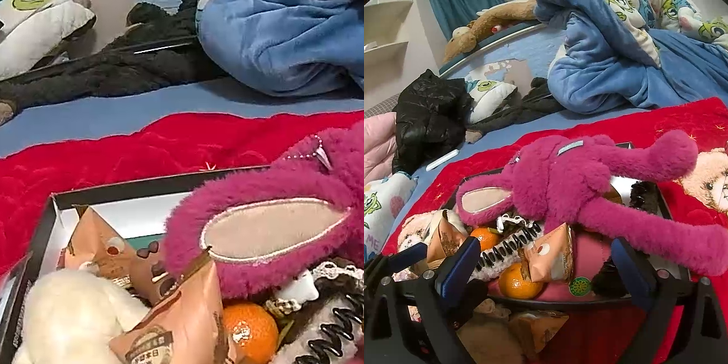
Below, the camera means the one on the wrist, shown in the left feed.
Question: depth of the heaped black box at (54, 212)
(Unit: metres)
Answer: 0.267m

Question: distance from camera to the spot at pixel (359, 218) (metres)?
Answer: 0.152m

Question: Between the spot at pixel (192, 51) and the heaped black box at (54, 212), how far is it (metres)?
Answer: 0.542m

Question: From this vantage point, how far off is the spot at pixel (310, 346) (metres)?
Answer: 0.140m

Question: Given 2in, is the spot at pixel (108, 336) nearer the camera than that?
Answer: nope

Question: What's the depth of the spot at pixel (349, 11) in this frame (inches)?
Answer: 21.8in

